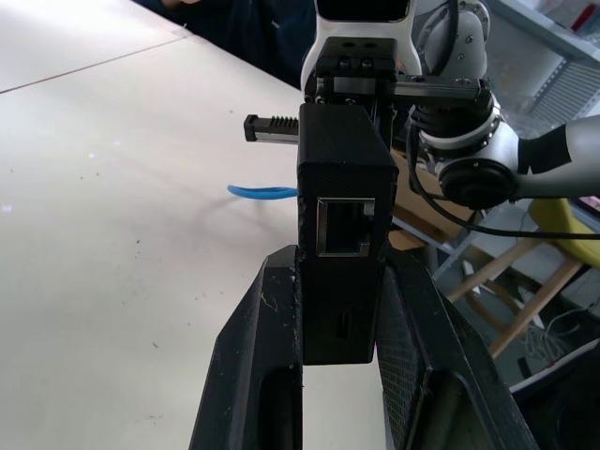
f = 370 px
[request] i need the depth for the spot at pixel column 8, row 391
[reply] About 168 millimeters from the camera.
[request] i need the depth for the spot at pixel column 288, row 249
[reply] About 92 millimeters from the camera.
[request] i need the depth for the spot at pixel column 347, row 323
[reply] About 89 millimeters from the camera.
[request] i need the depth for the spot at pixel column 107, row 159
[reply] About 312 millimeters from the camera.
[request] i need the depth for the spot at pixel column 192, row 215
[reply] About 310 millimeters from the camera.
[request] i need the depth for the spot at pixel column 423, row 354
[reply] About 61 millimeters from the camera.
